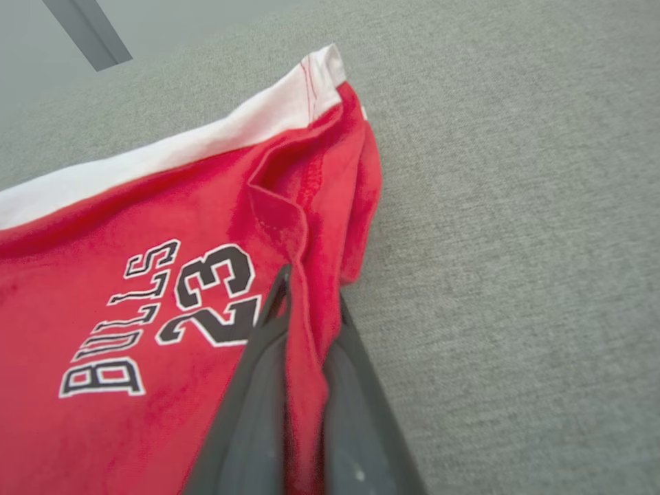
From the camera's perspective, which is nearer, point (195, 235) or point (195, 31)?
point (195, 235)

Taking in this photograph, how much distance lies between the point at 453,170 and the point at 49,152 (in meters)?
0.24

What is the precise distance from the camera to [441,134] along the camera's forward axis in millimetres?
154

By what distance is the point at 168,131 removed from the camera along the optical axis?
18.3 cm

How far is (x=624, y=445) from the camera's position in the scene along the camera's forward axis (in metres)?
0.09

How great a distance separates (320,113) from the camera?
0.13 metres

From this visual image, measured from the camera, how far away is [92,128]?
20.1 centimetres

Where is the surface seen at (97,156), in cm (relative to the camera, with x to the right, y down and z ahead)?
(-13.5, -5.3, 18.3)

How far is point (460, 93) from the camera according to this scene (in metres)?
0.17

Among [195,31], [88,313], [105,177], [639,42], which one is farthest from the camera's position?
[195,31]

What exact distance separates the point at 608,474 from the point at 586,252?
6.4 centimetres

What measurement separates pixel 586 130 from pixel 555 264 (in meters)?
0.07

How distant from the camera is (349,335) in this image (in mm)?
75

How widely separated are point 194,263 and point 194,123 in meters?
0.10

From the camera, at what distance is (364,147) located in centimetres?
12.4

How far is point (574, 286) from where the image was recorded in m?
0.11

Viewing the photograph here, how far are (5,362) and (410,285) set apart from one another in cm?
15.0

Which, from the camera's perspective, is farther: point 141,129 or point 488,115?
point 141,129

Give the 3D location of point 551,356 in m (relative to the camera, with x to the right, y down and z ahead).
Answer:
(0.064, 0.032, 0.105)

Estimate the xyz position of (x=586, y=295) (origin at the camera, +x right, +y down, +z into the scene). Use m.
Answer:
(0.079, 0.015, 0.112)

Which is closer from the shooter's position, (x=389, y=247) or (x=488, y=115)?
(x=389, y=247)

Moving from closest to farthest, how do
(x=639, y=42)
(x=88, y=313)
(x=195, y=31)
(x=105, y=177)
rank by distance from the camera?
(x=88, y=313) < (x=105, y=177) < (x=639, y=42) < (x=195, y=31)

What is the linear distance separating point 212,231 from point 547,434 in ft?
0.39
